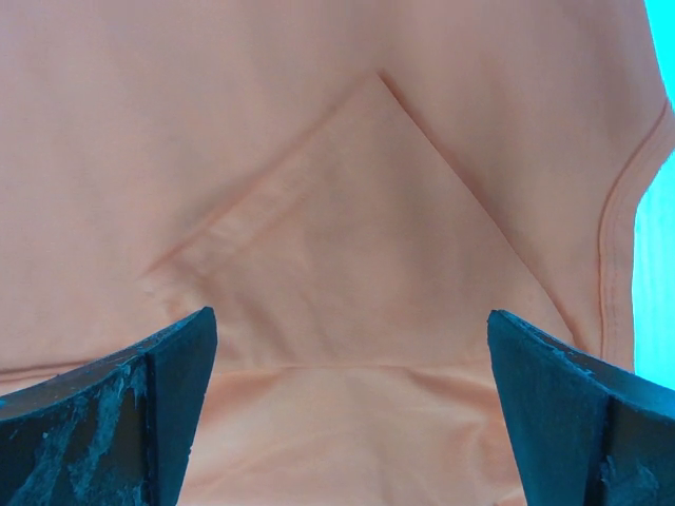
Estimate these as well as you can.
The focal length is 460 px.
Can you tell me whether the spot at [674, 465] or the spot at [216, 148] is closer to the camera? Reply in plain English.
Comparing the spot at [674, 465] with the spot at [216, 148], the nearer to the camera is the spot at [674, 465].
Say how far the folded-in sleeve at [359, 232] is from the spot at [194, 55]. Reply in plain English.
Measured point to point, the folded-in sleeve at [359, 232] and the spot at [194, 55] are 10.7cm apart.
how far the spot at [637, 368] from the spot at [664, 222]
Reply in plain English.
The segment joining the spot at [637, 368] and the spot at [664, 222] has a length of 6.4cm.
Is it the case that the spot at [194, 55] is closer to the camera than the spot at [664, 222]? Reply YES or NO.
NO
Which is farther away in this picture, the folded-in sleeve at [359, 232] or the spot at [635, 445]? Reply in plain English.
Seen from the camera, of the folded-in sleeve at [359, 232] and the spot at [635, 445] the further one is the folded-in sleeve at [359, 232].
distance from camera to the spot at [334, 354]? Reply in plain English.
In this image, the depth of the spot at [334, 354] is roughly 22.5cm.
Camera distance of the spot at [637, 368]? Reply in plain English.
Looking through the camera, the spot at [637, 368] is about 18.6cm away.
